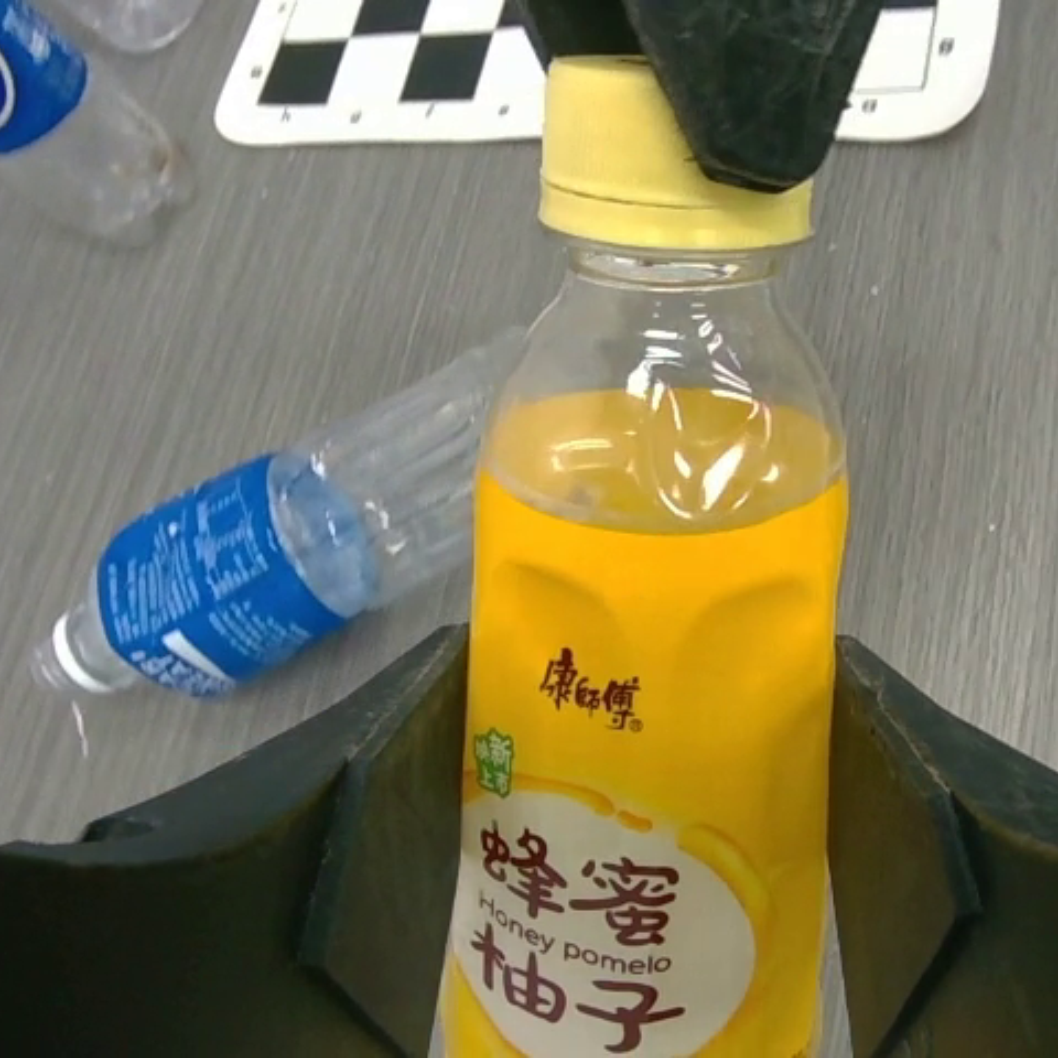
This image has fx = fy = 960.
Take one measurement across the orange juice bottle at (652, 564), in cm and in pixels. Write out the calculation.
Actual span ≈ 4.6 cm
Endpoints: (476, 554), (839, 576)
Apparent span = √((839 - 476)² + (576 - 554)²) = 364 px
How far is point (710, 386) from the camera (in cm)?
10.9
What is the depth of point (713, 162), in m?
0.090
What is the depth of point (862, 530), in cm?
30.6
